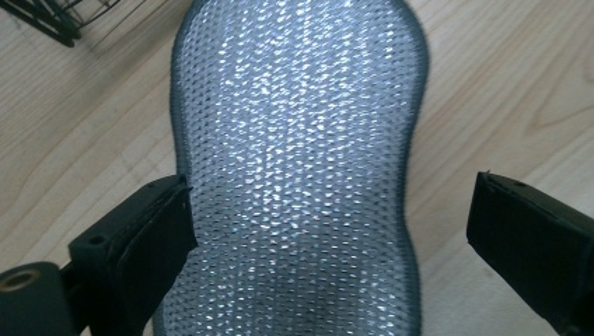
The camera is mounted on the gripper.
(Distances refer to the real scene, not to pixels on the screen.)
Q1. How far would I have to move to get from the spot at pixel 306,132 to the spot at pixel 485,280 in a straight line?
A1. 0.093 metres.

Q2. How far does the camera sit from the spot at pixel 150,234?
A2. 0.067 metres.

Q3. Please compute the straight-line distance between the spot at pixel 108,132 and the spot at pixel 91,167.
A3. 0.017 metres.

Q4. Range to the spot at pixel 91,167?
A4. 0.133 metres.

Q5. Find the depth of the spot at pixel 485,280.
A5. 0.120 metres.

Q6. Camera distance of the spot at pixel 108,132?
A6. 0.134 metres.

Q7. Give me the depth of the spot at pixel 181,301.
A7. 0.127 metres.

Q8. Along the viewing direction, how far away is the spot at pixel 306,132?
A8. 0.125 metres.

